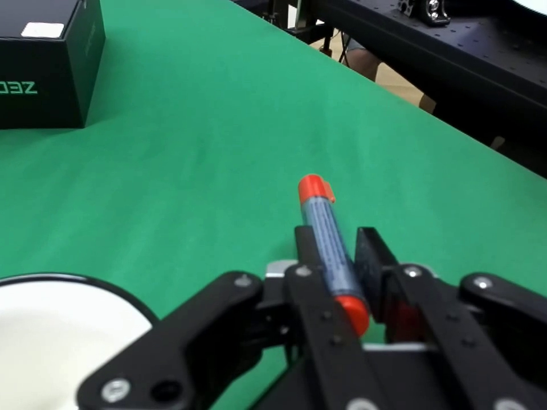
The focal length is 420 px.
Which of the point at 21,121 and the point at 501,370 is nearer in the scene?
the point at 501,370

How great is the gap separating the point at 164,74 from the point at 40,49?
0.486 feet

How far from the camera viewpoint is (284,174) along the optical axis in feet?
1.083

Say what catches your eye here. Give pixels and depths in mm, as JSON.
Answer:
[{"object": "red-capped marker", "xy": [323, 220], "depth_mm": 193}]

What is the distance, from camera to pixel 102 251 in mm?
256

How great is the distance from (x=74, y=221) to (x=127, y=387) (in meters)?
0.218

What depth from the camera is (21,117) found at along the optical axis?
0.335 metres

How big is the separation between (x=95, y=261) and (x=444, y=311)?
8.31 inches

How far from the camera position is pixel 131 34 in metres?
0.508

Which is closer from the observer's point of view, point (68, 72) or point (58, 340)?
point (58, 340)

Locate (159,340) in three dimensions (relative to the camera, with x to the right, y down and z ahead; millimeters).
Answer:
(-26, 31, 95)

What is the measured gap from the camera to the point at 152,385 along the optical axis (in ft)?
0.270

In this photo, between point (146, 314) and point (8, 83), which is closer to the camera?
point (146, 314)

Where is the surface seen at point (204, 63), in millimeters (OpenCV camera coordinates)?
(-78, -158, 466)

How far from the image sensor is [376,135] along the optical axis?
0.386m

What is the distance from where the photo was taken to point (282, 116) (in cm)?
39.7

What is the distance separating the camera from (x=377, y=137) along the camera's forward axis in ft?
1.262

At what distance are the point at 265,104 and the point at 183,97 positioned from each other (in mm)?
80
